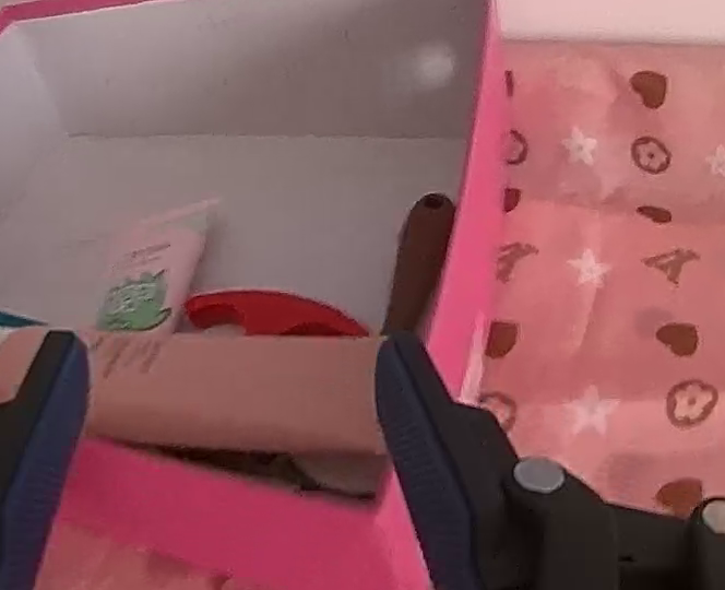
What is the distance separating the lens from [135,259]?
11.72 inches

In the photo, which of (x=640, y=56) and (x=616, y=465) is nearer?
(x=616, y=465)

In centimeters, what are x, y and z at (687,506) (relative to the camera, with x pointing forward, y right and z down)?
(20.6, 11.4, 7.6)

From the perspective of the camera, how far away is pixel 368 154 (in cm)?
34.6

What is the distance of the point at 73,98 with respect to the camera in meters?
0.384

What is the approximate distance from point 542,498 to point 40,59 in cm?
39.6

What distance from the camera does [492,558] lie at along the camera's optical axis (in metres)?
0.076

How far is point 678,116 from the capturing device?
29.3cm

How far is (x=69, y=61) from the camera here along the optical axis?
359 mm

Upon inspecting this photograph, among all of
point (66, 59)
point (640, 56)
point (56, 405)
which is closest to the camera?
point (56, 405)

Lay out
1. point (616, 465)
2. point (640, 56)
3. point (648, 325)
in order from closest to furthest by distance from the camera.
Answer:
point (616, 465) < point (648, 325) < point (640, 56)

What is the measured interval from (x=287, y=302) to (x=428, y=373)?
0.563 ft

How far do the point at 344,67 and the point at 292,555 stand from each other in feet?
0.790

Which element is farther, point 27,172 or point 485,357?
point 27,172

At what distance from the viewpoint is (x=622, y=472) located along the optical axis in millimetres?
221

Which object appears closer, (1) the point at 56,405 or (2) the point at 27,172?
(1) the point at 56,405

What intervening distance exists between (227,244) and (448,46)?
0.467 feet

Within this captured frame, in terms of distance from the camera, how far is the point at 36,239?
350 millimetres

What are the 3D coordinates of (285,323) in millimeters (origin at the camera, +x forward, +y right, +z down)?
(267, -30, 12)

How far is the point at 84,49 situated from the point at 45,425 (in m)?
0.330

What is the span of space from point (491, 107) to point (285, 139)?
16.6 centimetres

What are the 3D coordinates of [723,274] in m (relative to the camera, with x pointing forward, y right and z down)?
(0.269, 0.162, -0.002)

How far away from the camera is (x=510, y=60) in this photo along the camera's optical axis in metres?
0.311
